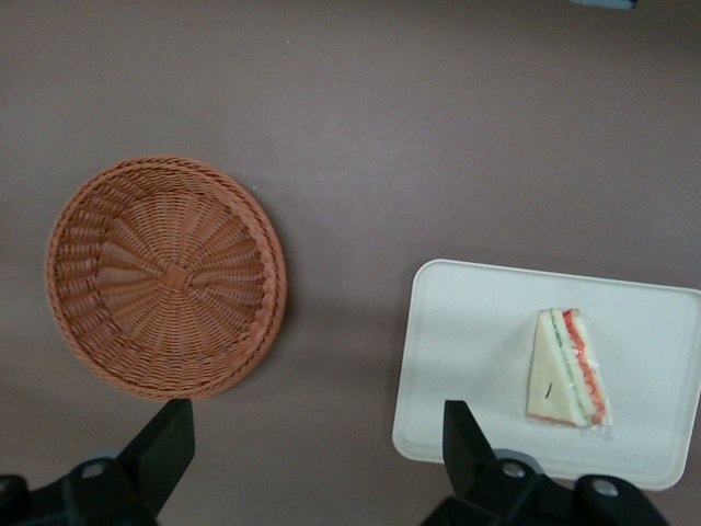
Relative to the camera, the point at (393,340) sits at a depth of 0.548 m.
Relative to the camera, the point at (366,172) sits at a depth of 0.528 m.
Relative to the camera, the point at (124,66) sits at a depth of 0.528 m.
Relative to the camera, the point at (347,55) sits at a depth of 0.515 m.
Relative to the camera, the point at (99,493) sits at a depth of 0.095 m.
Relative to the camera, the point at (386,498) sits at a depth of 0.569 m.
